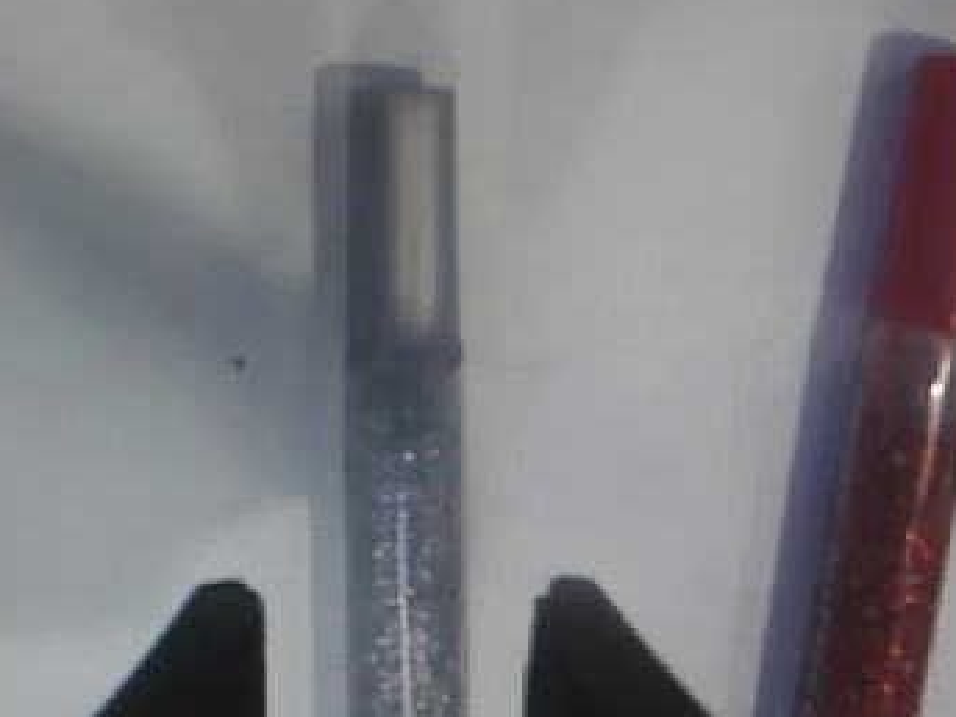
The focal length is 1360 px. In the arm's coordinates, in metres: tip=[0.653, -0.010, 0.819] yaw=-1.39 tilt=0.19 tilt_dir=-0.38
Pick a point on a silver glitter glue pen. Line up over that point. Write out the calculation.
Silver glitter glue pen: at (401, 610)
Spot straight below the gripper: (357, 511)
Error right in the image ≈ 0.005 m
Error up in the image ≈ -0.012 m
Image right, in the arm's axes = (cos(yaw), sin(yaw)) = (cos(-1.39), sin(-1.39)) = (0.180, -0.984)
Image up, in the arm's axes = (-sin(yaw), cos(yaw)) = (0.984, 0.180)
Move = error right × image right + error up × image up = 0.005 × (0.180, -0.984) + (-0.012) × (0.984, 0.180) = (-0.011, -0.007) m
New position = tip + move = (0.653, -0.010) + (-0.011, -0.007) = (0.642, -0.017) m
Length of the move = √((-0.011)² + (-0.007)²) = 0.013 m
Lined up to begin with (within 0.02 m)? 0.013 < 0.02, so yes
